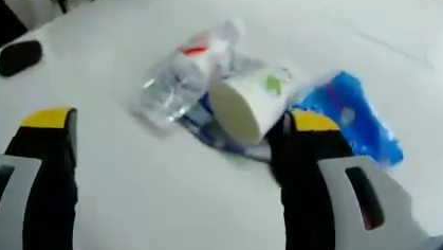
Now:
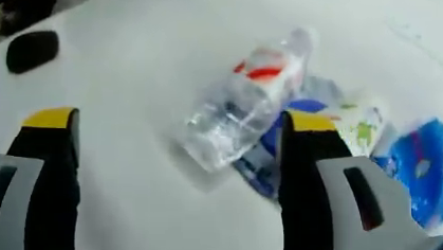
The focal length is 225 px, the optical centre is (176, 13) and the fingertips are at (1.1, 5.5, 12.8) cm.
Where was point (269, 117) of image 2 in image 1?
[202, 84]
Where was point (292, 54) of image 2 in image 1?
[218, 38]
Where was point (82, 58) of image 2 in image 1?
[63, 60]
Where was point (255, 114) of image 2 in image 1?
[188, 82]
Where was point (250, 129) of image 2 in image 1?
[189, 94]
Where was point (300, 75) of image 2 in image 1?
[227, 54]
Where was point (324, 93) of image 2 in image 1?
[251, 68]
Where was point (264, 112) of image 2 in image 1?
[197, 79]
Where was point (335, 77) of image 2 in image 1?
[264, 56]
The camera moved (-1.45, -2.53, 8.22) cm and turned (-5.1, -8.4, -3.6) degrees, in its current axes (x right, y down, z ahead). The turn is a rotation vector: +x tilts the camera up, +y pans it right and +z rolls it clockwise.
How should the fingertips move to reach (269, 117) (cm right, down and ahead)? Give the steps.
Same point in image 1: (202, 84)
Lens distortion: too large to triangulate
Estimated depth ~ 15.6 cm
Right of the camera ~ 7.4 cm
Down from the camera ~ 8.3 cm
Offset = (right, down, depth) - fingertips = (7.4, 8.3, 15.6) - (1.1, 5.5, 12.8) = (6.3, 2.8, 2.8) cm
Between the fingers? no
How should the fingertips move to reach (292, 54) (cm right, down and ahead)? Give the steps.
Same point in image 1: (218, 38)
Lens distortion: too large to triangulate
Estimated depth ~ 17.9 cm
Right of the camera ~ 10.3 cm
Down from the camera ~ 3.6 cm
Offset = (right, down, depth) - fingertips = (10.3, 3.6, 17.9) - (1.1, 5.5, 12.8) = (9.2, -1.9, 5.1) cm
Between the fingers? no
